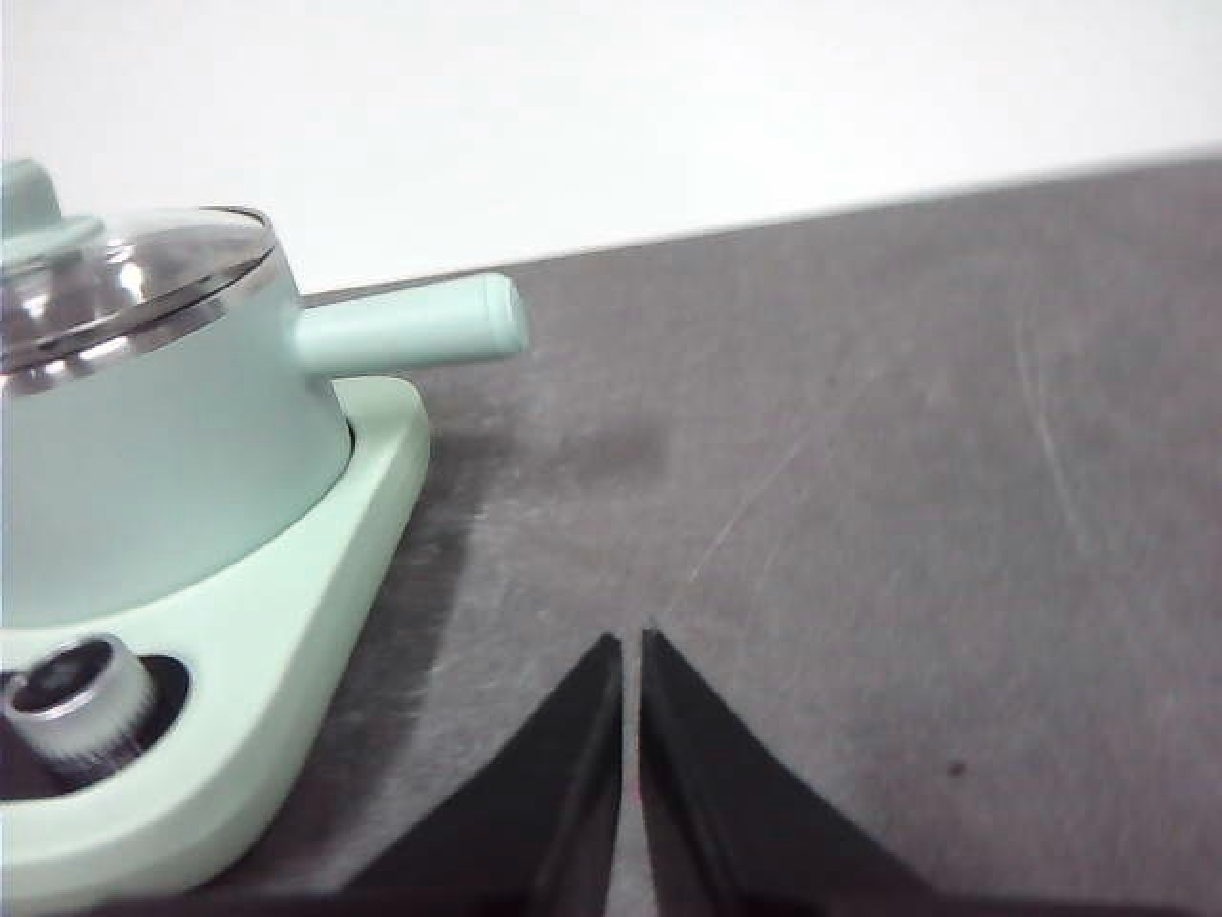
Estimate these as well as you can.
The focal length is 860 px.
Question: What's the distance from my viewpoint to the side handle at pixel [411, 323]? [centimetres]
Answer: 30.4 centimetres.

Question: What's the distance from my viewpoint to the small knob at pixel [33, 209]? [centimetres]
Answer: 28.7 centimetres.

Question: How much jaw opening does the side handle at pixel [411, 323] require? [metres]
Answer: 0.028 metres.

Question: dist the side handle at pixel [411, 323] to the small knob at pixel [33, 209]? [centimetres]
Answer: 12.8 centimetres.

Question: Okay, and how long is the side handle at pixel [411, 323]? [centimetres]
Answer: 8.3 centimetres.

